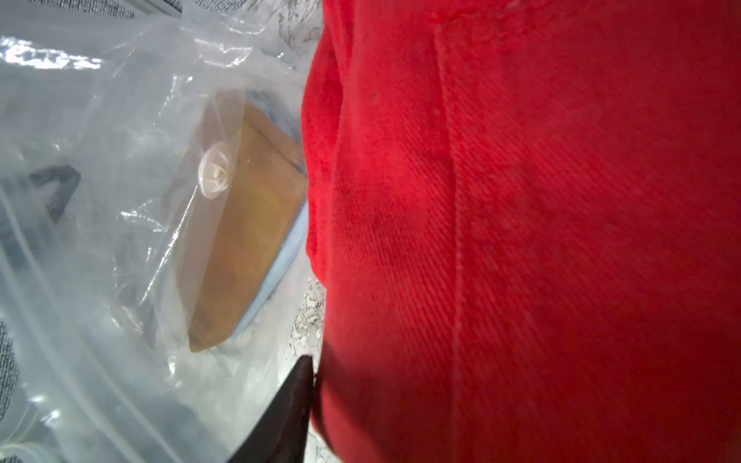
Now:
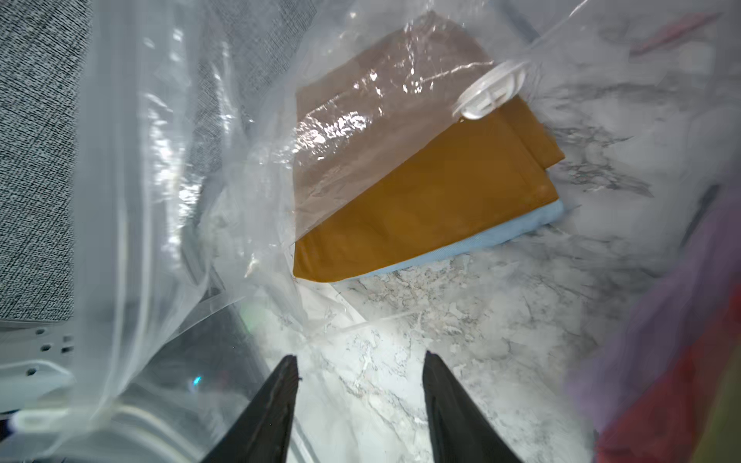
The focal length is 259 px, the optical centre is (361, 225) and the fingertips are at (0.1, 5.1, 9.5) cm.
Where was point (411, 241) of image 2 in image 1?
[252, 271]
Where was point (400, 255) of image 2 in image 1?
[250, 286]
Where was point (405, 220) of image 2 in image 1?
[243, 258]
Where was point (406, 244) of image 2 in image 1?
[250, 275]
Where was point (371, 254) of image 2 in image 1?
[233, 299]
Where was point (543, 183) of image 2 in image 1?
[297, 177]
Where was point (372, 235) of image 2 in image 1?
[229, 284]
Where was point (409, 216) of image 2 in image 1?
[244, 252]
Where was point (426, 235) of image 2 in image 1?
[257, 260]
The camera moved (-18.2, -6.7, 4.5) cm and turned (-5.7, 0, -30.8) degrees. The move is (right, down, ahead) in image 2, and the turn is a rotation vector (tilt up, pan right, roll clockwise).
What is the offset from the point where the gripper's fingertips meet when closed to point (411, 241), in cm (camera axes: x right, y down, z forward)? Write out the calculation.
In image 1: (252, 271)
Lens distortion: small
With the camera's turn undone = (252, 271) rotated by (5.7, 0, 30.8) degrees = (251, 184)
Shift in x = 251 - 411 = -160 px
Pixels from centre = 251 - 361 = -110 px
Depth = (focal length × move right - pixels from centre × move ahead) / shift = (259 × (-18.2) - (-110) × 4.5) / (-160) = (-4713.8 - (-495)) / (-160) = -4218.8 / (-160) = 26.4 cm
Right of the camera = (x - centre x) × depth / focal length = (411 - 361) × 26.4 / 259 = 5.1 cm
Down from the camera = (y - centre y) × depth / focal length = (241 - 225) × 26.4 / 259 = 1.6 cm
From the fingertips = (right, down, depth) - fingertips = (5.1, 1.6, 26.4) - (0.1, 5.1, 9.5) = (5.0, -3.5, 16.9) cm
Between the fingers? no
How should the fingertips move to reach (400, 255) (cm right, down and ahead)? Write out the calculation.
In image 1: (250, 286)
Lens distortion: small
With the camera's turn undone = (250, 286) rotated by (5.7, 0, 30.8) degrees = (242, 196)
Shift in x = 242 - 400 = -158 px
Pixels from centre = 242 - 361 = -119 px
Depth = (focal length × move right - pixels from centre × move ahead) / shift = (259 × (-18.2) - (-119) × 4.5) / (-158) = (-4713.8 - (-535.5)) / (-158) = -4178.3 / (-158) = 26.4 cm
Right of the camera ≈ 4.0 cm
Down from the camera ≈ 2.9 cm
From the fingertips = (right, down, depth) - fingertips = (4.0, 2.9, 26.4) - (0.1, 5.1, 9.5) = (3.9, -2.2, 16.9) cm
Between the fingers? no
